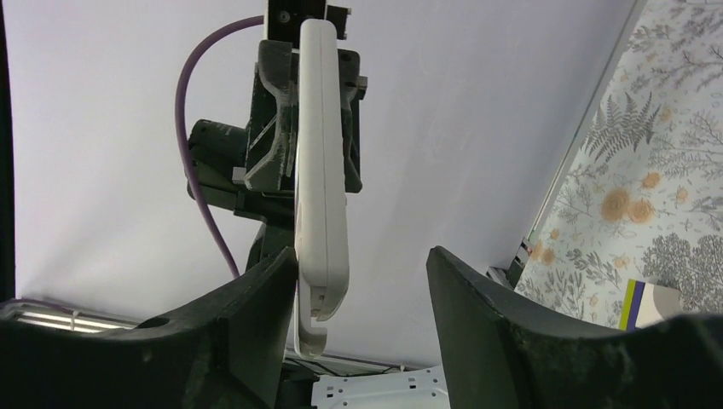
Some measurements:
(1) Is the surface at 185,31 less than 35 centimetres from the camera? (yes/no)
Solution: no
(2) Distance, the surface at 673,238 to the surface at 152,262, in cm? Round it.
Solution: 83 centimetres
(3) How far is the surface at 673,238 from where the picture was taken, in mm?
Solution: 397 millimetres
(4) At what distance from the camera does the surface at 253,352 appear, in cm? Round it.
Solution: 9 centimetres
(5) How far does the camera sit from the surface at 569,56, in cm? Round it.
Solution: 63 centimetres
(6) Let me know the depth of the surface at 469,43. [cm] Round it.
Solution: 61 centimetres
